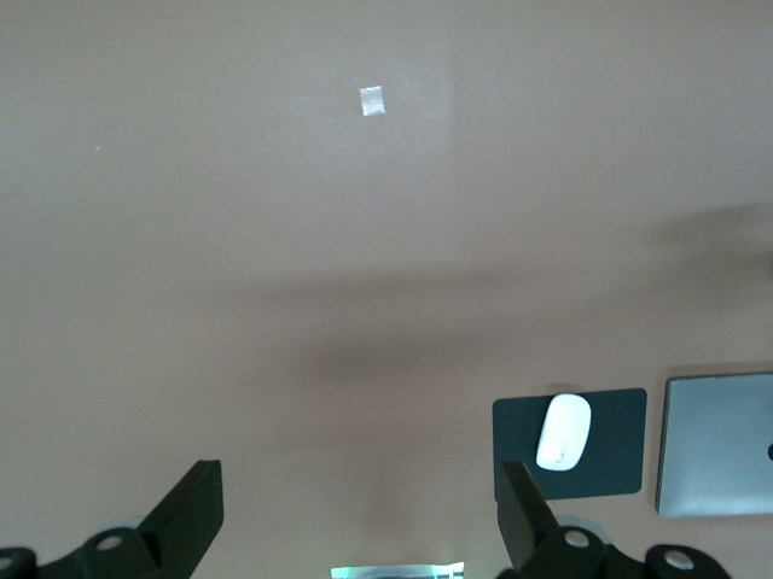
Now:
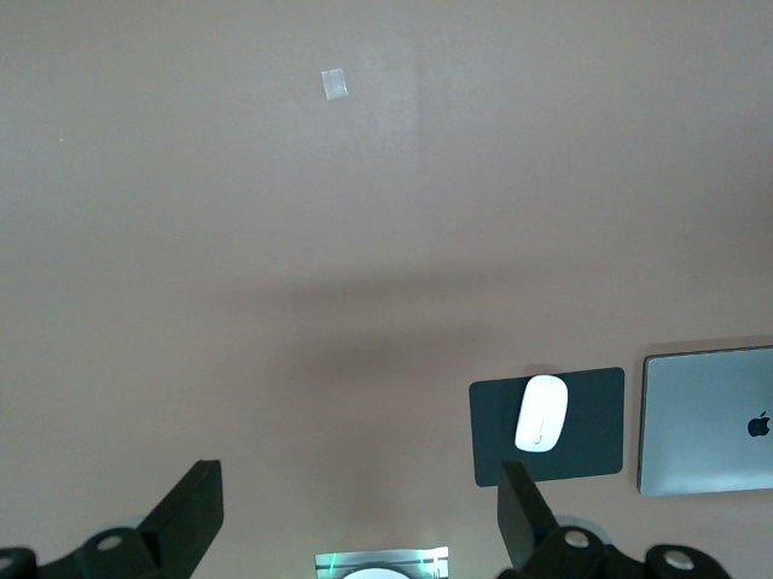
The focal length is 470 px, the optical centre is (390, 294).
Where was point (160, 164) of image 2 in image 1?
[194, 174]
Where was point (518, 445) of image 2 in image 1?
[540, 463]
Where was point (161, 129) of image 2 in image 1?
[197, 140]
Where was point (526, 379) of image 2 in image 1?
[549, 397]
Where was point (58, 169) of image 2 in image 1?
[93, 176]
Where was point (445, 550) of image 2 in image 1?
[460, 566]
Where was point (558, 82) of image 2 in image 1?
[593, 106]
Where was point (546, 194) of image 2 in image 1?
[577, 216]
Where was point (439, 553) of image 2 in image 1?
[454, 568]
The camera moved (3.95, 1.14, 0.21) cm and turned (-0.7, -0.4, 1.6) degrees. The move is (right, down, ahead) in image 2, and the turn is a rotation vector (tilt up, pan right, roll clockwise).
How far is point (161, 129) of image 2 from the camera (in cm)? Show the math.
Match in image 1: (197, 140)
Lens distortion: small
With the camera's turn undone = (197, 140) rotated by (0.7, 0.4, -1.6) degrees = (196, 139)
Parallax in x = 196 - 161 = 35 px
Pixels from centre = 196 - 390 = -194 px
Depth = (focal length * move right - pixels from centre * move ahead) / parallax = (470 * 3.95 - (-194) * 0.21) / 35 = (1856.5 - (-40.74)) / 35 = 1897.24 / 35 = 54.2 cm
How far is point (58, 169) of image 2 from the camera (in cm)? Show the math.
Match in image 1: (93, 176)
Lens distortion: small
With the camera's turn undone = (93, 176) rotated by (0.7, 0.4, -1.6) degrees = (93, 179)
Parallax in x = 93 - 58 = 35 px
Pixels from centre = 93 - 390 = -297 px
Depth = (focal length * move right - pixels from centre * move ahead) / parallax = (470 * 3.95 - (-297) * 0.21) / 35 = (1856.5 - (-62.37)) / 35 = 1918.87 / 35 = 54.8 cm
